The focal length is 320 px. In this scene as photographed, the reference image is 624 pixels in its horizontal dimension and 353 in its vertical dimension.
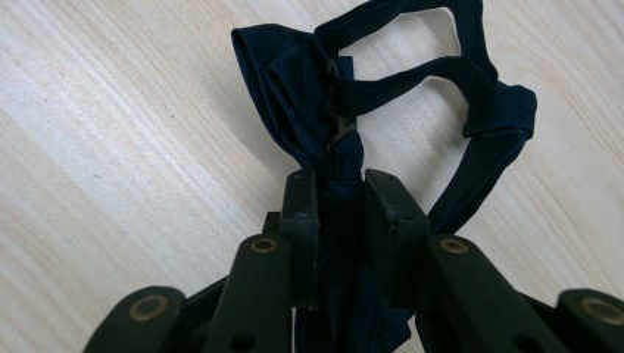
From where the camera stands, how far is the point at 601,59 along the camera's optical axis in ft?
0.414

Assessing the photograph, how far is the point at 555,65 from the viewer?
4.91 inches

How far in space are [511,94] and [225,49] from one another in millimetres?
94

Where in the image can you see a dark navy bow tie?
(317, 88)

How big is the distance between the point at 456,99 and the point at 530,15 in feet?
0.146

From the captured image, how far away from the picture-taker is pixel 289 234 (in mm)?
75

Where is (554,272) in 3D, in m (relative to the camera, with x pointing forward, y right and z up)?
(0.130, 0.100, -0.039)

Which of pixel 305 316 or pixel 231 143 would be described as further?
pixel 231 143

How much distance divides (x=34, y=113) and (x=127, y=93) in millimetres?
31

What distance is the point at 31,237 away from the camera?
110 millimetres

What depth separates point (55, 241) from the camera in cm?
11.1

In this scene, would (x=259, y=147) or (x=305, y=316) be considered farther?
(x=259, y=147)

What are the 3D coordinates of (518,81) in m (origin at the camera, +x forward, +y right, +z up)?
(0.124, 0.081, 0.037)

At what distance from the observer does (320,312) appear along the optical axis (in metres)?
0.094

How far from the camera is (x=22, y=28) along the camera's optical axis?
10.7 centimetres

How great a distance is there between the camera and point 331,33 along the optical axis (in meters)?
0.094

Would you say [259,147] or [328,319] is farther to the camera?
[259,147]
